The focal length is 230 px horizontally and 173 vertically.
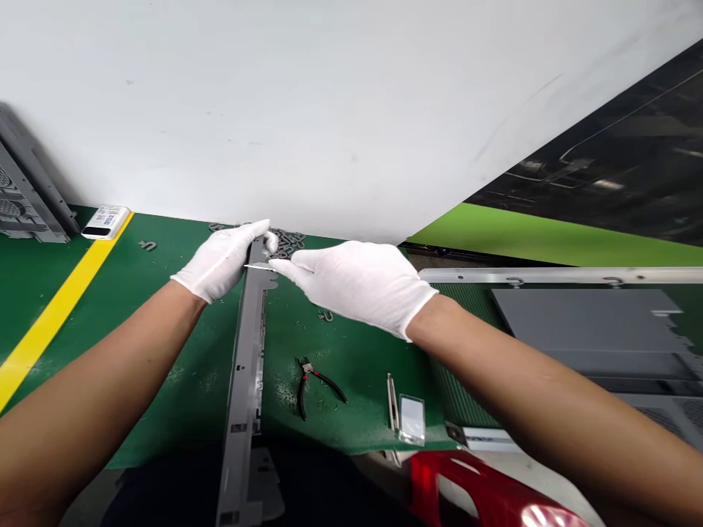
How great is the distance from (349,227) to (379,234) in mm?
120

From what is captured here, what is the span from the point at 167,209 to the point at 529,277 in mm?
1025

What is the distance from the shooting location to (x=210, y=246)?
23.2 centimetres

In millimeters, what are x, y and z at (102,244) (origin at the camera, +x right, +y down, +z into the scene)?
(-647, -67, 477)

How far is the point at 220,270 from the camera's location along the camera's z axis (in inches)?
8.82

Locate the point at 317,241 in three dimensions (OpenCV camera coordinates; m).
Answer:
(-0.131, -0.106, 0.851)

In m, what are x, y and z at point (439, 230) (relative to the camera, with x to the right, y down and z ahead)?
(0.380, -0.202, 1.195)

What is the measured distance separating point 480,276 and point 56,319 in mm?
1043

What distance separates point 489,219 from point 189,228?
111.4 cm

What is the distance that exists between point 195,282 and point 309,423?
1.632 ft

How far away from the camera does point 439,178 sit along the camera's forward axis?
0.624 meters

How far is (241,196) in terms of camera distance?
622 mm

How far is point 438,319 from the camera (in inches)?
7.58

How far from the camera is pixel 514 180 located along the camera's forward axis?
127.9 cm

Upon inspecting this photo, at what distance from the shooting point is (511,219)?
1075 millimetres

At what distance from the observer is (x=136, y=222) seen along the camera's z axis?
0.547 meters

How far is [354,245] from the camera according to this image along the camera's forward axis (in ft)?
0.703
